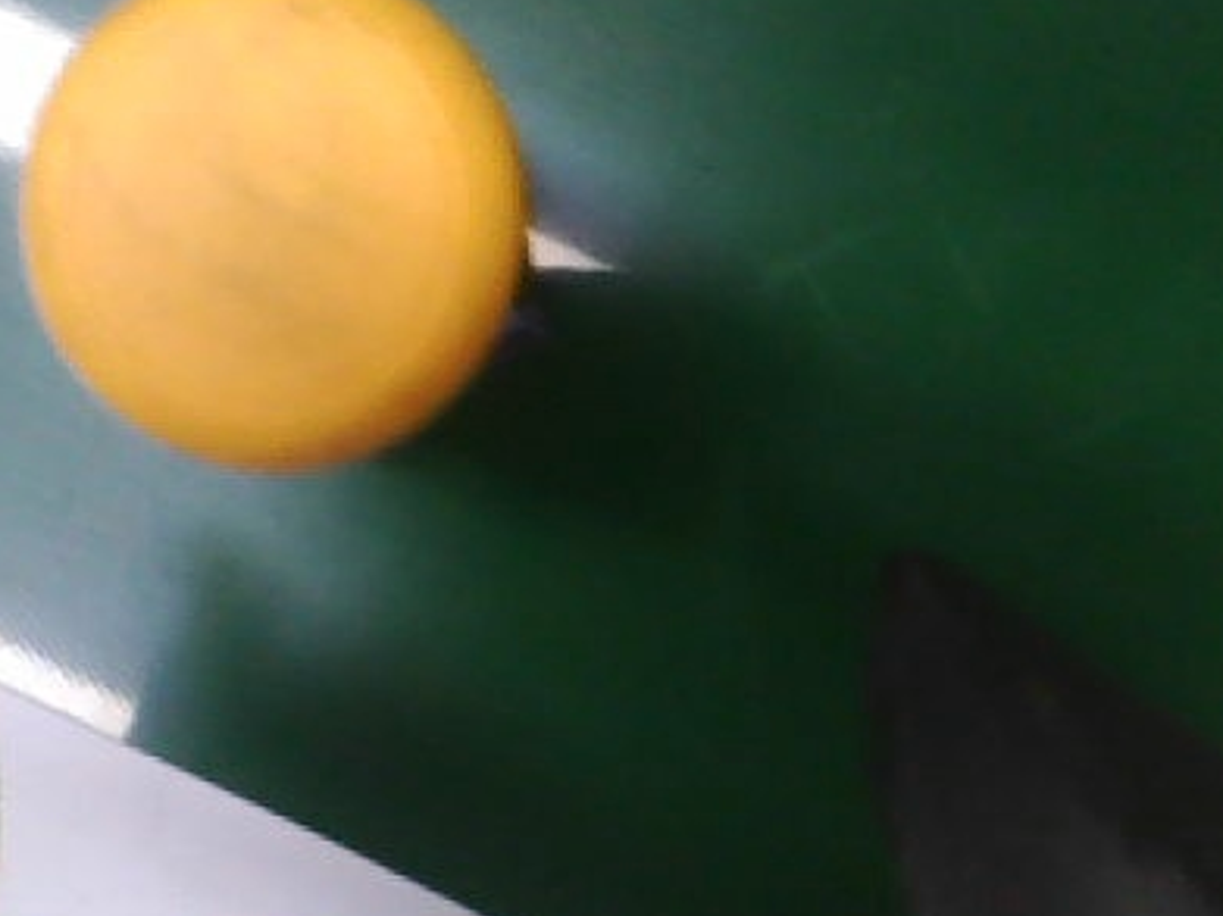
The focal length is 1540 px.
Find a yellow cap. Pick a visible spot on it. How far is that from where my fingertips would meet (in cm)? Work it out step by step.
Where the fingertips would meet: at (449, 699), depth: about 11.7 cm
Yellow cap: at (276, 211), depth: about 9.7 cm
Forward = object depth - fingertip depth = 9.7 - 11.7 = -2.0 cm
Right of the fingertips: about -1.1 cm
Down from the fingertips: about -3.6 cm
Total distance = sqrt(forward^2 + right^2 + down^2) = sqrt((-2.0)^2 + (-1.1)^2 + (-3.6)^2) = 4.3 cm
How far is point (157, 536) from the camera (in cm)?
18.6
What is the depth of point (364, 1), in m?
0.10
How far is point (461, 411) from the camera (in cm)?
18.4
